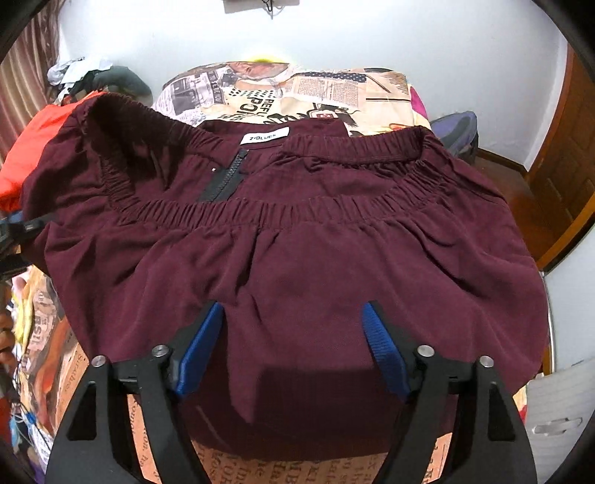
Relative to the spot at pixel (231, 345), the spot at pixel (200, 119) is further back by 0.293 m.
The picture puts the spot at pixel (155, 86) at a depth of 1.118 m.
The newspaper-print cloth at (298, 93) sits 0.475 m from the camera.
The estimated depth of the spot at pixel (157, 229) from the camera is 0.159 m.
Of the spot at pixel (178, 70) and the spot at pixel (324, 72), the one in front from the camera's view is the spot at pixel (324, 72).
Along the camera's viewing axis, the spot at pixel (247, 85) is 0.509 m out.
